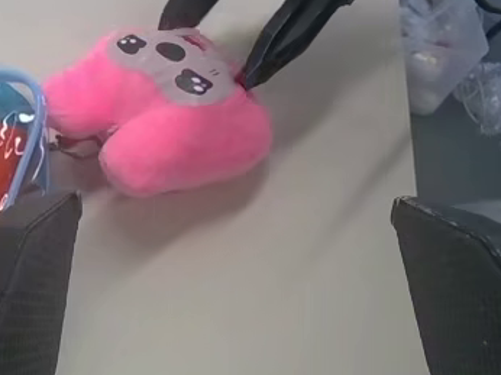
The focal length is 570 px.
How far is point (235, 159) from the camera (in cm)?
25.7
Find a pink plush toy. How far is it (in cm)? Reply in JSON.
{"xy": [186, 128], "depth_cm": 23.9}
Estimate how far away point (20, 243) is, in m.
0.07
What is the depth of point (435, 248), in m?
0.09
